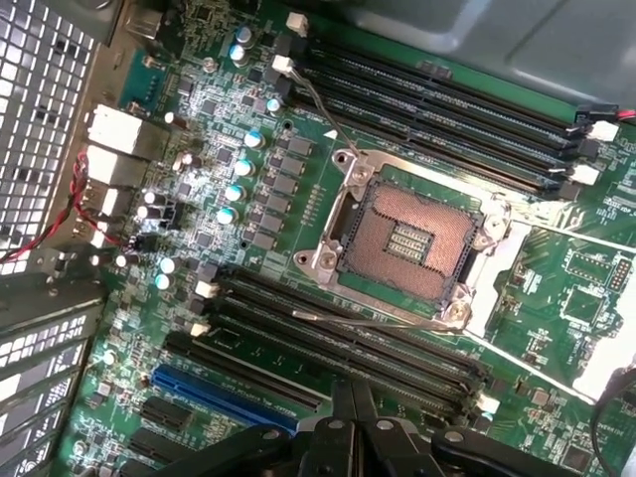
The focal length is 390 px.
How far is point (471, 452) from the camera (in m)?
0.090
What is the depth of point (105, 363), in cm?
22.3
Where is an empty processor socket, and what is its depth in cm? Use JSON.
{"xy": [407, 238], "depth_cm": 20.0}
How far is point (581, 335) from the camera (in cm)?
19.6
